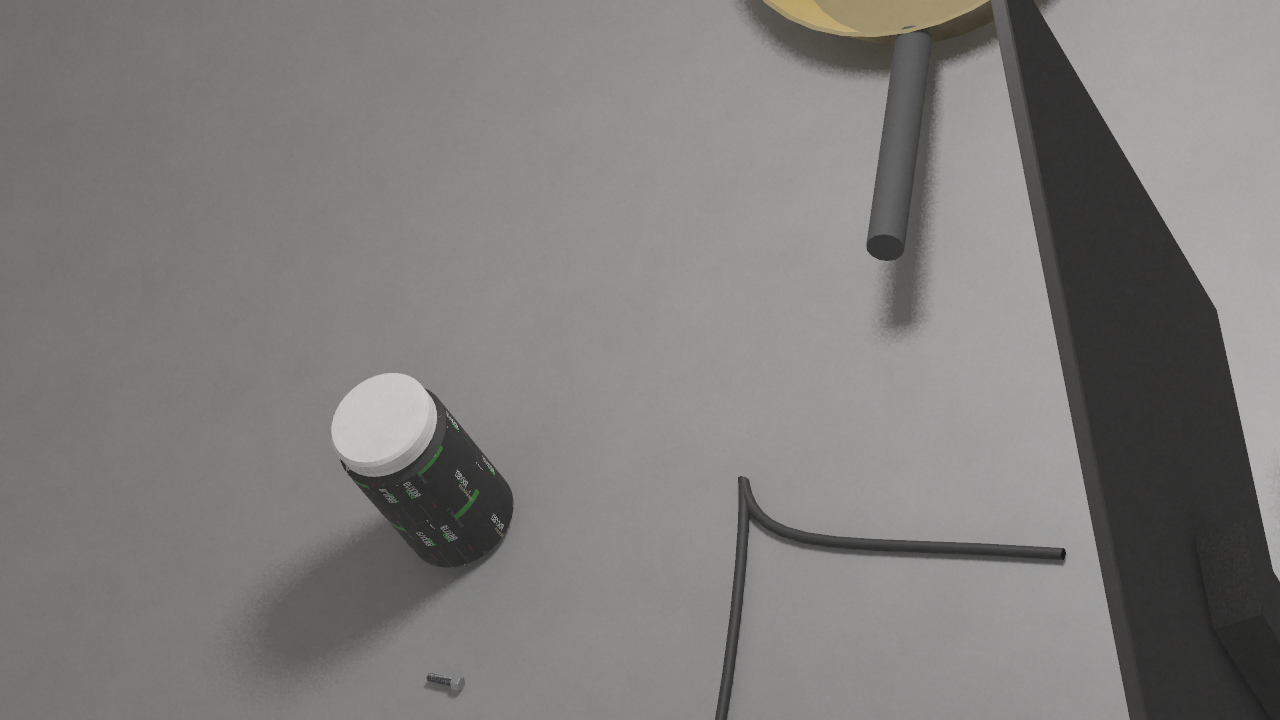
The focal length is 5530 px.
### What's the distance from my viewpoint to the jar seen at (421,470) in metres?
3.16 metres

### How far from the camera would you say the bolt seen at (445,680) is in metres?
3.20 metres

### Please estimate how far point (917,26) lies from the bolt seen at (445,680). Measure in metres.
0.48 metres

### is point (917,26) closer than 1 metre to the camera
No

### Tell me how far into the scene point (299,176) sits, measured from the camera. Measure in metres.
3.46 metres

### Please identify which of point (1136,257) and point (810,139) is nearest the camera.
Point (1136,257)

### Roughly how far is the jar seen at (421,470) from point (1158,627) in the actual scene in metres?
0.71 metres

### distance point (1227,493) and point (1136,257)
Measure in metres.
0.13 metres

